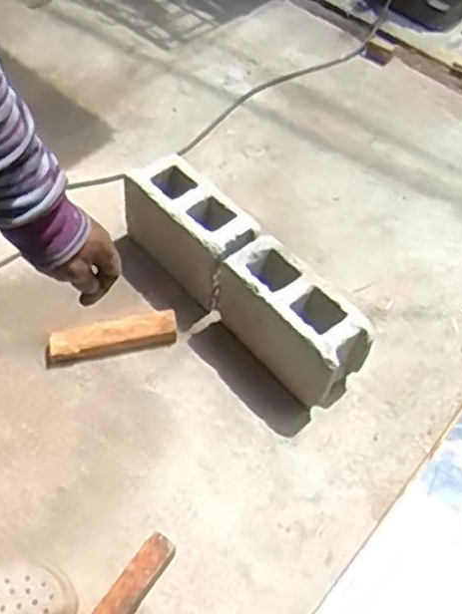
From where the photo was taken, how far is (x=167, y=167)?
1.421 meters

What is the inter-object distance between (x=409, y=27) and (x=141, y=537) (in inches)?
64.24

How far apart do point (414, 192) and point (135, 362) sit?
79.0 cm

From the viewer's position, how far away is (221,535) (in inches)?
47.84

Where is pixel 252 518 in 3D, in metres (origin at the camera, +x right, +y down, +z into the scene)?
(0.035, 0.350, 1.237)

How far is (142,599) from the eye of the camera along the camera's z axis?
1121 mm

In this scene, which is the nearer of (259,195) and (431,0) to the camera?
(259,195)

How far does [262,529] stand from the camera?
122.7 centimetres

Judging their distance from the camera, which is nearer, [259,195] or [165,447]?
[165,447]

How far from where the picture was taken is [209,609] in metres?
1.144

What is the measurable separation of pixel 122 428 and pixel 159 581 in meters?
0.265

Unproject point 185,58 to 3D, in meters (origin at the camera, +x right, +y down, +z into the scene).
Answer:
(-0.129, -0.704, 1.959)

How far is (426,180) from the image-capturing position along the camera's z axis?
1725 millimetres

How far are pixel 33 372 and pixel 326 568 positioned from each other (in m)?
0.614

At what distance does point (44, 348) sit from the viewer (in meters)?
1.366

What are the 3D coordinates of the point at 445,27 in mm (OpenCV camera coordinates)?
(635, -827, 2079)

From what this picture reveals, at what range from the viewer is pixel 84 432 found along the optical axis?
1291mm

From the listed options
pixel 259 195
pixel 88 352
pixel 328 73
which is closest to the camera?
pixel 88 352

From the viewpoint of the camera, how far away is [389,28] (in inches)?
82.71

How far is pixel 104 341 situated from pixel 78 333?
0.177 ft

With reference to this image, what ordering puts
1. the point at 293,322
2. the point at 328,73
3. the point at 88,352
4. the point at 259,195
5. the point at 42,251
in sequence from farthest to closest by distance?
the point at 328,73 > the point at 259,195 > the point at 88,352 > the point at 293,322 > the point at 42,251

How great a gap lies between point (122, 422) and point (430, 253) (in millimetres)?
783

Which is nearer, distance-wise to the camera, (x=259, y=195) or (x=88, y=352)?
(x=88, y=352)
